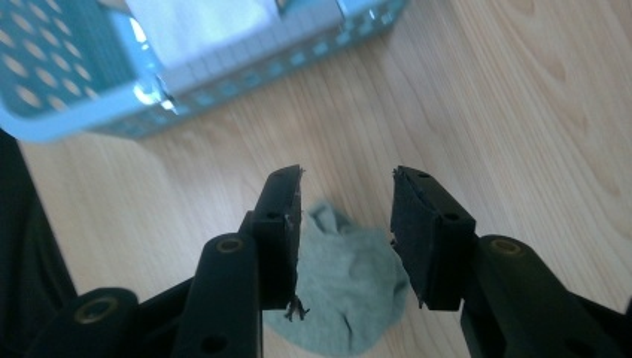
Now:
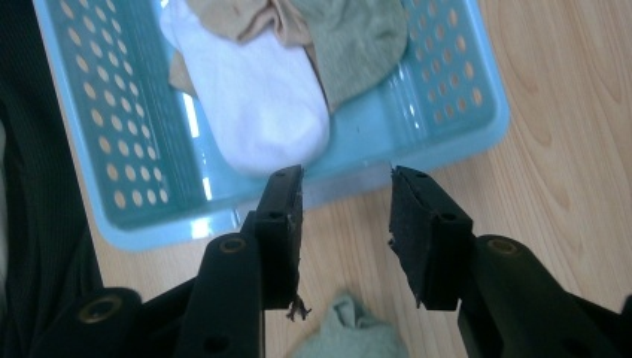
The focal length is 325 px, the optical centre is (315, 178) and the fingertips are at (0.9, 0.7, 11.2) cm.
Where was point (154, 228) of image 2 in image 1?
[70, 110]
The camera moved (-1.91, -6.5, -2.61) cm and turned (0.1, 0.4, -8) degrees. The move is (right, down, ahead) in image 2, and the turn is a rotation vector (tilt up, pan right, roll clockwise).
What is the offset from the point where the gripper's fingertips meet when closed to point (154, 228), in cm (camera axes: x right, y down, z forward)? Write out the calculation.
In image 1: (70, 110)
Lens distortion: small
With the camera's turn undone = (70, 110) rotated by (-0.1, -0.4, 8) degrees = (78, 76)
Parallax in y = 76 − 228 = -152 px
Pixels from centre = 76 − 178 = -102 px
Depth = (focal length × move down − pixels from centre × move ahead) / parallax = (325 × (-6.5) − (-102) × (-2.61)) / (-152) = (-2112.5 − 266.22) / (-152) = -2378.72 / (-152) = 15.6 cm
Right of the camera = (x − centre x) × depth / focal length = (154 − 315) × 15.6 / 325 = -7.7 cm
Down from the camera = (y − centre y) × depth / focal length = (228 − 178) × 15.6 / 325 = 2.4 cm
Offset = (right, down, depth) − fingertips = (-7.7, 2.4, 15.6) − (0.9, 0.7, 11.2) = (-8.6, 1.7, 4.4) cm
Between the fingers? no
